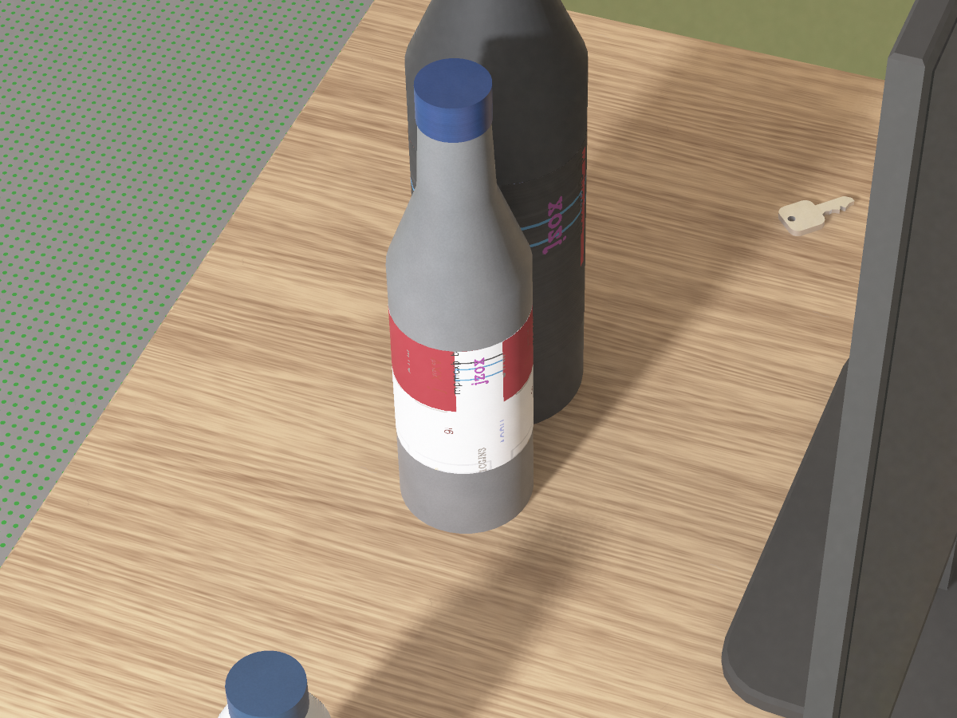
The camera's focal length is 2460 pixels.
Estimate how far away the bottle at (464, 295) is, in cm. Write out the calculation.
Actual size ≈ 5.9 cm
Endpoints: (388, 296), (532, 295)
Size in the image = √((532 - 388)² + (296 - 295)²) = 144 px
Depth = focal length · actual size / size in the image = 2460 · 5.9 / 144 = 100.8 cm
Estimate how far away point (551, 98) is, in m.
0.994
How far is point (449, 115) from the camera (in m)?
0.928
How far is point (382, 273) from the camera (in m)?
1.197
